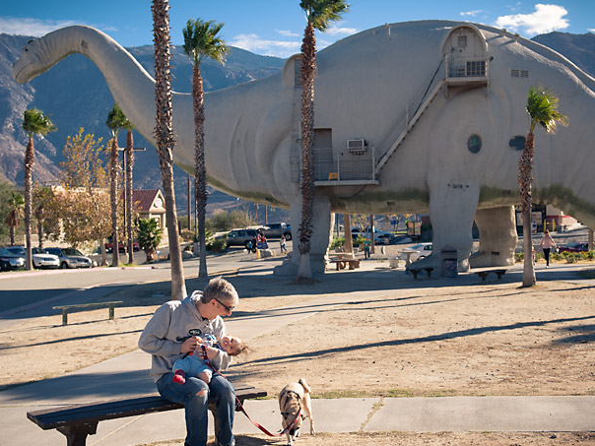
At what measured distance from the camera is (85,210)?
167 ft

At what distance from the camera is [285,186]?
23.8m

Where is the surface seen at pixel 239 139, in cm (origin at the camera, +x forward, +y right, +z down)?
(2452, -200, -291)

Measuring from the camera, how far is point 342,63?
79.5ft

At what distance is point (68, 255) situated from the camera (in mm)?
49515

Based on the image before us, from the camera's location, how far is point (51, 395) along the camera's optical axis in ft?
26.5

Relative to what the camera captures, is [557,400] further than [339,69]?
No

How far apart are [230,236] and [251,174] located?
3660 centimetres

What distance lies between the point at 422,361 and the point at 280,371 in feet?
6.40

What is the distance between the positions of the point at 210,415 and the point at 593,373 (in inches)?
173

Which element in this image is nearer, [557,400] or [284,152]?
[557,400]

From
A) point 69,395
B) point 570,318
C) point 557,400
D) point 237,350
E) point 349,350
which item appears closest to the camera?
point 237,350

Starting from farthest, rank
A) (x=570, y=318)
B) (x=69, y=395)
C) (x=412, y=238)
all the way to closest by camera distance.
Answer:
1. (x=412, y=238)
2. (x=570, y=318)
3. (x=69, y=395)

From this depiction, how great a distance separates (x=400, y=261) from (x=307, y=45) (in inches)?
575

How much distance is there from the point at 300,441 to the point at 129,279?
988 inches

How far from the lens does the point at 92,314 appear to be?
16605mm

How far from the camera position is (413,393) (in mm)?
7377

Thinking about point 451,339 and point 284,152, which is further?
point 284,152

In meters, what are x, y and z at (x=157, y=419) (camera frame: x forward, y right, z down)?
(6.89, -1.38, 1.94)

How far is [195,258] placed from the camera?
47.9 meters

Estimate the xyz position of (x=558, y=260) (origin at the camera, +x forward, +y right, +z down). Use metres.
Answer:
(31.99, 11.83, 1.70)

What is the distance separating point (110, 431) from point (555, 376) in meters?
4.92

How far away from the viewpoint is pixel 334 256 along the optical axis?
2964 cm
